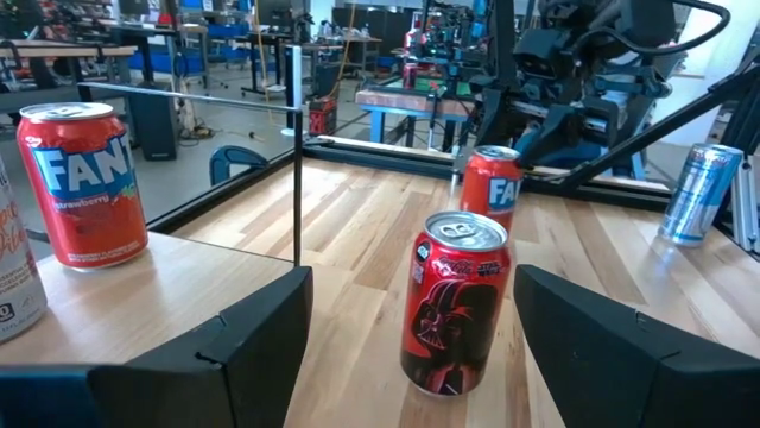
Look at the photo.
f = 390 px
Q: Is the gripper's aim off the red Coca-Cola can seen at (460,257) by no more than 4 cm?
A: nope
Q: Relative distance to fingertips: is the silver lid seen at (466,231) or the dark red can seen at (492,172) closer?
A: the silver lid
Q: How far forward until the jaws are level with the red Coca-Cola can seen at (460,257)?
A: 11.0 cm
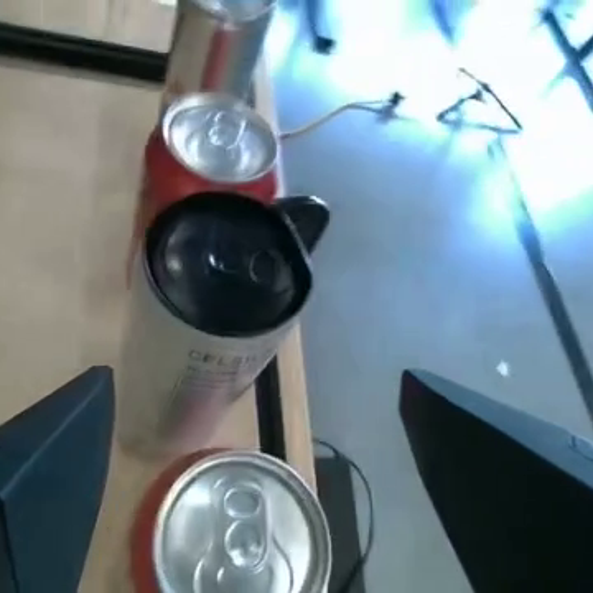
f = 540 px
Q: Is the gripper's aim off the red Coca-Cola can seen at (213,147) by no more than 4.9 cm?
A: yep
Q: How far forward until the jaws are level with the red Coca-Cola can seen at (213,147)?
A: 14.7 cm
